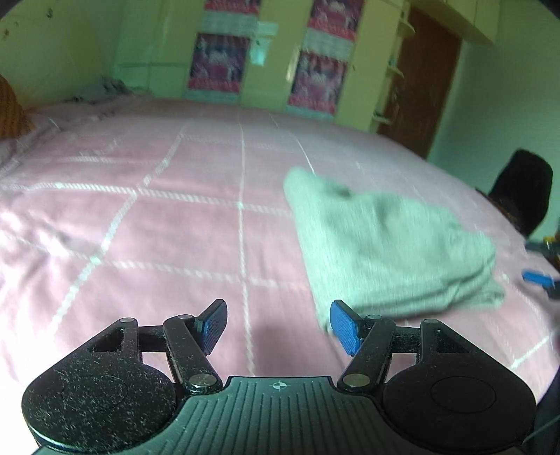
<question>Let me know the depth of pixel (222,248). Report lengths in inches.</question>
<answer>About 11 in.</answer>
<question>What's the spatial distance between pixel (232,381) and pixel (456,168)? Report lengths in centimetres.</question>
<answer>About 315 cm.</answer>
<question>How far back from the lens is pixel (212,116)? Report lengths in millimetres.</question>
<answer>About 878 mm.</answer>
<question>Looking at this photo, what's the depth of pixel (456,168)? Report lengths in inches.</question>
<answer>About 93 in.</answer>
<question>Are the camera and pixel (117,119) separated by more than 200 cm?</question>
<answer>No.</answer>
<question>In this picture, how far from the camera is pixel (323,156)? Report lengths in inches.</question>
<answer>About 28 in.</answer>
